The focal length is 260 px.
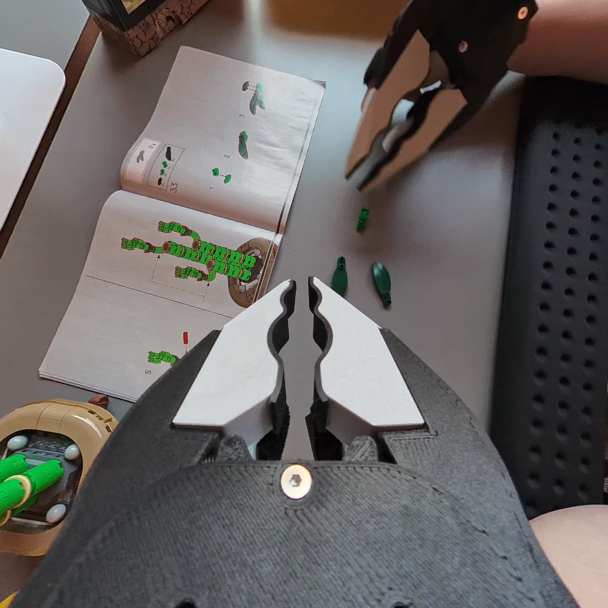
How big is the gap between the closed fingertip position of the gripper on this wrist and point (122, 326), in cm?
20.0

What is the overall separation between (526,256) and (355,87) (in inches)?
10.48

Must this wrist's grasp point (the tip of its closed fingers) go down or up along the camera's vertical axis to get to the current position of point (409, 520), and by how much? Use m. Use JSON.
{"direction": "down", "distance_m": 0.052}

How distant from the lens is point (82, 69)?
0.289m

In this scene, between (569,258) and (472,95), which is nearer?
(472,95)

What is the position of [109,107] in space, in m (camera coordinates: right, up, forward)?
(-0.214, 0.217, 0.282)

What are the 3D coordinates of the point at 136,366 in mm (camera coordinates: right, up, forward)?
(-158, -59, 240)

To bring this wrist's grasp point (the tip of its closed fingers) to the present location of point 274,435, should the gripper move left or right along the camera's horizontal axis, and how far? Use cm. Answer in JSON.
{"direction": "left", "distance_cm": 2.7}

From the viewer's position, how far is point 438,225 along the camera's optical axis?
10.88 inches

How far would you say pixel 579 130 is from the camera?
27.7 cm

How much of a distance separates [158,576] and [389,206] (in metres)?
0.304

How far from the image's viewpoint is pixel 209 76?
29.3cm

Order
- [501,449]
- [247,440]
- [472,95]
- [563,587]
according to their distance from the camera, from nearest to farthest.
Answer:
[563,587] → [247,440] → [472,95] → [501,449]

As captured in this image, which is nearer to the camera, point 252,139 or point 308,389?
point 308,389

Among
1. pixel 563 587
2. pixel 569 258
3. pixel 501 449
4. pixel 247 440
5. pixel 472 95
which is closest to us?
pixel 563 587

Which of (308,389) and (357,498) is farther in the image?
(308,389)

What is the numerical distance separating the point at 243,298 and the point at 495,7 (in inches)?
11.26

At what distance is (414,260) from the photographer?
0.884ft

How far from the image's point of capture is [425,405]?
68 mm

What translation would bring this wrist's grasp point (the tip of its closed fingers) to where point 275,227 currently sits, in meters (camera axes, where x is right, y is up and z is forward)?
(-0.029, 0.066, 0.114)

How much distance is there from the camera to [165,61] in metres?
0.294

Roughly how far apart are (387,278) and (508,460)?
0.632 feet

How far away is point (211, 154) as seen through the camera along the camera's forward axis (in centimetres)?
27.5

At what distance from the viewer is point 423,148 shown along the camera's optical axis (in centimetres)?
22.1

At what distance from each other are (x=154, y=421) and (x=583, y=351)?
1.137ft

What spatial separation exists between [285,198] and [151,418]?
9.78 inches

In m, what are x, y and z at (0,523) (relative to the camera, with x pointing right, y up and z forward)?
(-0.181, -0.131, 0.152)
